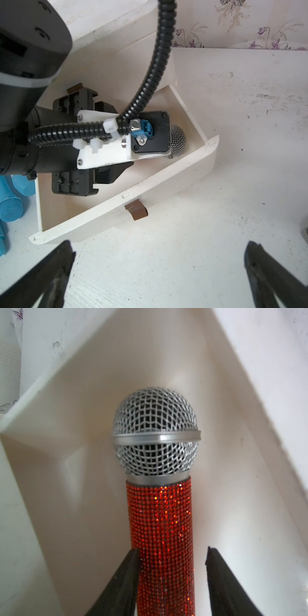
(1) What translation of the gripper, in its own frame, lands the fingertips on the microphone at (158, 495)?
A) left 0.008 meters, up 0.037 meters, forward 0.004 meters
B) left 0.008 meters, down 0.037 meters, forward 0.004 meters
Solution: A
